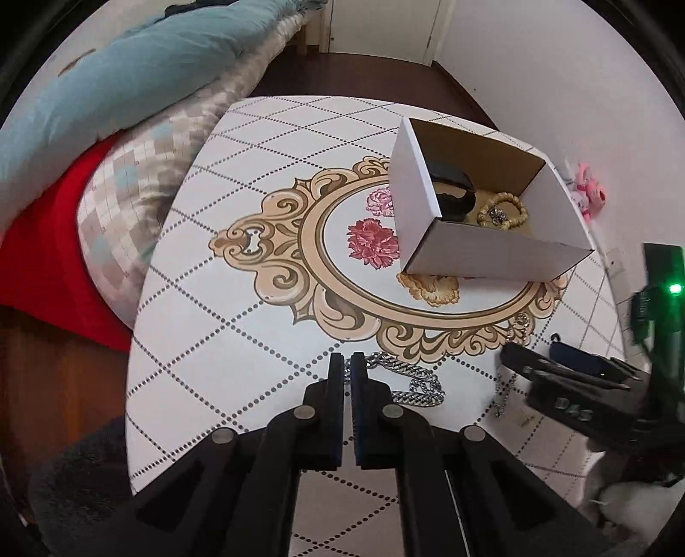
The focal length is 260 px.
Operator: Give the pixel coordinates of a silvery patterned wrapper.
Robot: Not in view
Operator: Identify whichever of pixel (457,110) and the white cardboard box lies farther from the camera.
Robot: Pixel (457,110)
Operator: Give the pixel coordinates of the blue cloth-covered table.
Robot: No blue cloth-covered table in view
Operator: Tell me how far into the scene the round table at (206,326) sits, measured from the camera.
Robot: 17.1 centimetres
